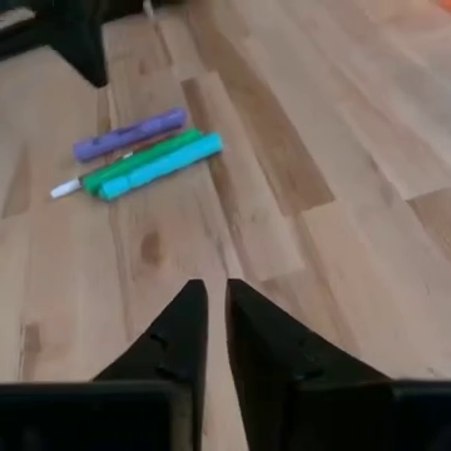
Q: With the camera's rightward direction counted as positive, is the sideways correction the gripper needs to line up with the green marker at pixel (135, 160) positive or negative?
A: negative
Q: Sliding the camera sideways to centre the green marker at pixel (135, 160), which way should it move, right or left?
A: left
